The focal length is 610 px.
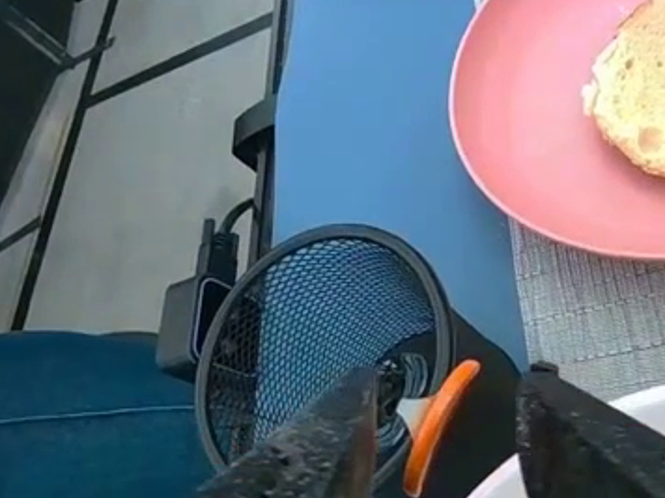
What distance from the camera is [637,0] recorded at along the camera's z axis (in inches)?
10.75

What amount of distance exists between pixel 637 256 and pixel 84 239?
206.2cm

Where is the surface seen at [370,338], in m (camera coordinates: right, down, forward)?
(0.015, 0.034, 0.230)

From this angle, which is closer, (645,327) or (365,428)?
(365,428)

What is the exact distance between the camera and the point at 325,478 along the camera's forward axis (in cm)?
6.4

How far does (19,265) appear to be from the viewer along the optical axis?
2208mm

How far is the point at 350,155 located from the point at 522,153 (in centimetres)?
10.7

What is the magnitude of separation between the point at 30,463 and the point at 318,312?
1.284ft

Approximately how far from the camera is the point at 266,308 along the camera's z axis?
0.22 m

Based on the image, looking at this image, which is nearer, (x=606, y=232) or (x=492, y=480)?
(x=492, y=480)

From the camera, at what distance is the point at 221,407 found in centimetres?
21.7

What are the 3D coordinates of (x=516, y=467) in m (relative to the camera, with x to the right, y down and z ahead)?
(0.047, 0.056, 0.148)

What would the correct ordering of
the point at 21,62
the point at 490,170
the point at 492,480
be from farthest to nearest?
the point at 21,62
the point at 490,170
the point at 492,480

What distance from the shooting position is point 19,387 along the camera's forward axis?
21.60 inches

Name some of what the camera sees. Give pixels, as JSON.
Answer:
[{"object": "handle", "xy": [441, 429]}]

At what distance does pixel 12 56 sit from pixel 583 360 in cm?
269.9

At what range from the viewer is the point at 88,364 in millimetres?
550

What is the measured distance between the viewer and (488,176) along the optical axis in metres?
0.25
